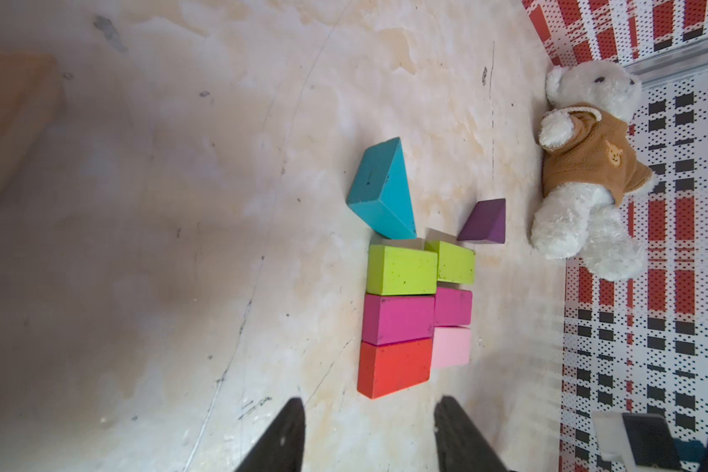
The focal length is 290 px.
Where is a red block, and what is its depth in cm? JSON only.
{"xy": [394, 366], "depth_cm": 18.6}
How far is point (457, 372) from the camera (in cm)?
27.1
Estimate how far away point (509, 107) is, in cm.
35.4
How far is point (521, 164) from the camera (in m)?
0.386
